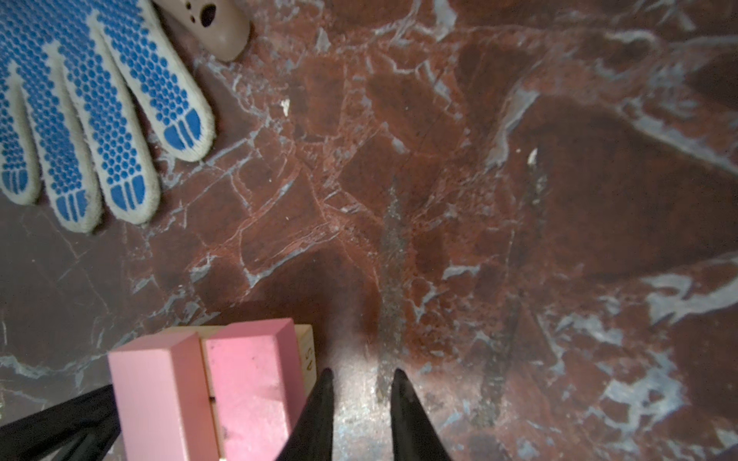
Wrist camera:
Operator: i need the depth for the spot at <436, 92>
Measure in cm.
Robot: 10.3 cm.
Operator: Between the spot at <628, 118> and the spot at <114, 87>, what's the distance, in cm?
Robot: 21.5 cm.
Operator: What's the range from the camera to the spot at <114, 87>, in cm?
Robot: 12.3 cm.
